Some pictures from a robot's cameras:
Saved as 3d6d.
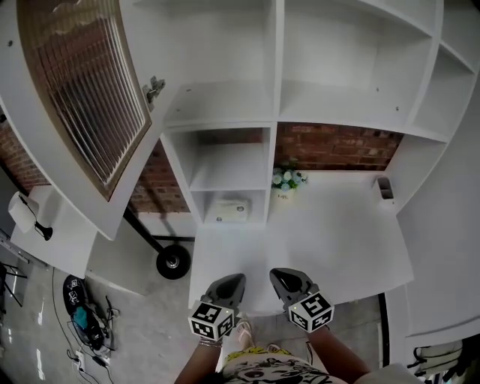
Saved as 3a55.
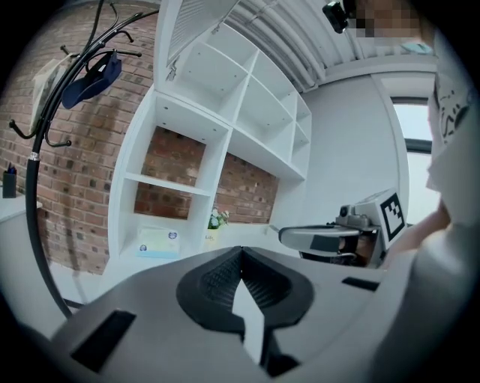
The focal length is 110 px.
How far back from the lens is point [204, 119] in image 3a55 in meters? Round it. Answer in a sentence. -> Point [204, 119] in image 3a55 has a depth from the camera of 0.33 meters.
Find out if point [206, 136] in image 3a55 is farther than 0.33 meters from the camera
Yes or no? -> Yes
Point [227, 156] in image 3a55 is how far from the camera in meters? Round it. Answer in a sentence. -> The range from the camera to point [227, 156] in image 3a55 is 0.72 meters.
